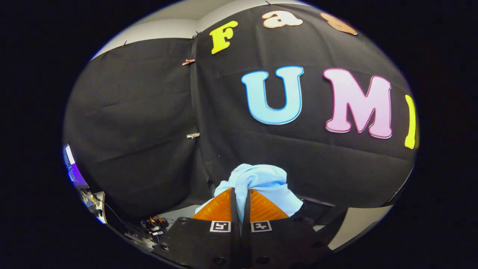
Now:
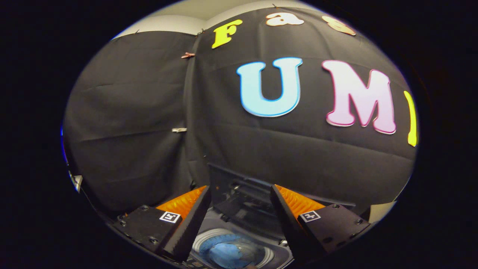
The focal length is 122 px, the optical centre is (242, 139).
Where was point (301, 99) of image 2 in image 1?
[303, 108]
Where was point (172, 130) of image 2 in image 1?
[187, 136]
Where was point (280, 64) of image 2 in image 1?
[283, 73]
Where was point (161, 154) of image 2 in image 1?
[179, 159]
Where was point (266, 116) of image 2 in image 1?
[273, 123]
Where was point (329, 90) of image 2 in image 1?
[328, 99]
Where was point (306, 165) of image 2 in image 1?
[309, 165]
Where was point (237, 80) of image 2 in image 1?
[242, 89]
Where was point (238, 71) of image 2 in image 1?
[242, 80]
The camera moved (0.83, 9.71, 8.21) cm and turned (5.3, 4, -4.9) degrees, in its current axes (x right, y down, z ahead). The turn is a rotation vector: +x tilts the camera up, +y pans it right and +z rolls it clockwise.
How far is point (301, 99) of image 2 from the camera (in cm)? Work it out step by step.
In image 1: (303, 108)
Lens distortion: too large to triangulate
Depth by eye ≈ 42.5 cm
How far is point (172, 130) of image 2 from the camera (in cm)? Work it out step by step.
In image 1: (187, 136)
Lens distortion: too large to triangulate
Depth by eye ≈ 82.8 cm
